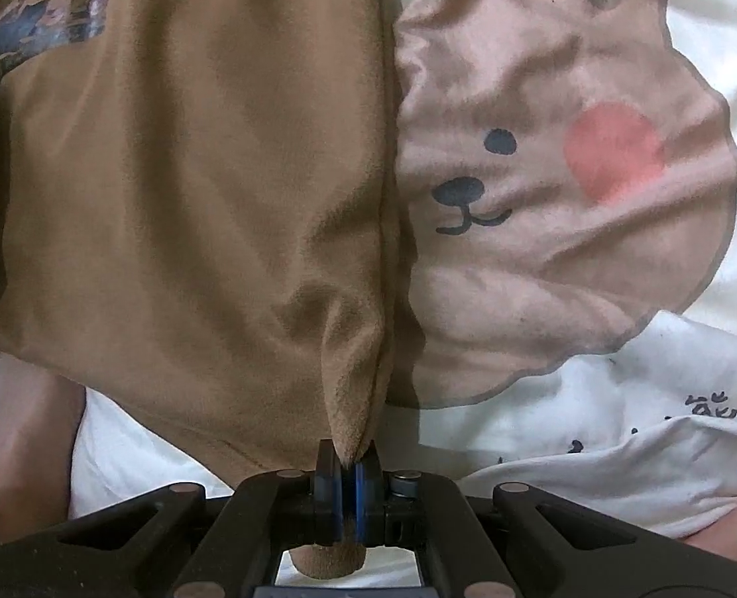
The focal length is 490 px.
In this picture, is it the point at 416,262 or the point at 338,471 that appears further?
the point at 416,262

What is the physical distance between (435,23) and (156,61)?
10.5cm

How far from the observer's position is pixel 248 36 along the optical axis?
15.5 cm

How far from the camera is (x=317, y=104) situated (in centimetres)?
15.0

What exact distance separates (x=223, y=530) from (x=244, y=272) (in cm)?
10.4

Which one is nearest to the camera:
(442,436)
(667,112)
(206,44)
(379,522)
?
(379,522)

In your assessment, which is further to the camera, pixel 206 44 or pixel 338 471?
pixel 206 44

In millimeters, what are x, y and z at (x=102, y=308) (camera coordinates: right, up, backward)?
(-110, -2, -184)

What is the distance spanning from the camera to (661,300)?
15.3 cm

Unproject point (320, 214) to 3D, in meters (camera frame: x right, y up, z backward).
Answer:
(-0.014, 0.026, -0.149)

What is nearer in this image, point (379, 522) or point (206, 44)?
point (379, 522)

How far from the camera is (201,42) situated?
6.25 inches

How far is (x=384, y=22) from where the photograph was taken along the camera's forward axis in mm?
153

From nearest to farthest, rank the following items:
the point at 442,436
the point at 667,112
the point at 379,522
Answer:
the point at 379,522
the point at 667,112
the point at 442,436

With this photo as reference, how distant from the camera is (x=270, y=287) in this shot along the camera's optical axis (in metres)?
0.159

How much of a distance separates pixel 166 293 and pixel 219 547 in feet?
0.397

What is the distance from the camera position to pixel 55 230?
0.639ft

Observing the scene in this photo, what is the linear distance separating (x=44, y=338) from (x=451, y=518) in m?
0.212

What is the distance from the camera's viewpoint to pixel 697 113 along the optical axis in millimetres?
133

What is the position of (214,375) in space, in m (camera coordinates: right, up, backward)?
(-0.055, -0.027, -0.168)

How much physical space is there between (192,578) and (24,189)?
0.764ft

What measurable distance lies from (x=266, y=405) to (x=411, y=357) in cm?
5.8

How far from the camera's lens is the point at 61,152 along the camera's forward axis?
191 mm
